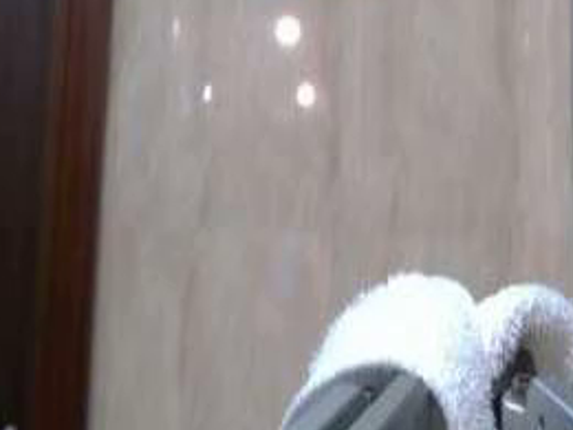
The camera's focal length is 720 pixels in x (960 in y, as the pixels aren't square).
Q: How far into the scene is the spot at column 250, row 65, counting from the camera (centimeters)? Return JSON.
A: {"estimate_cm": 77}
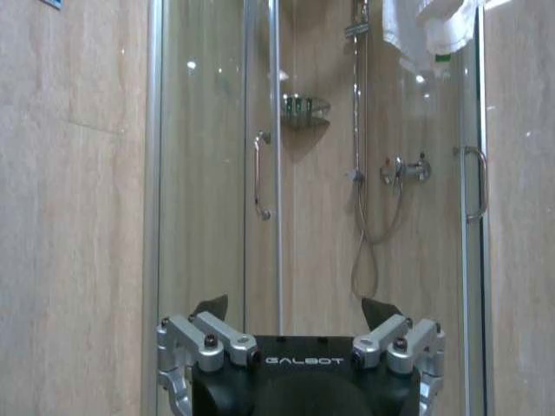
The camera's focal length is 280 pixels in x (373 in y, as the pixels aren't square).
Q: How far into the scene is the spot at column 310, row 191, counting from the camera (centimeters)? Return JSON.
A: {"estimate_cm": 149}
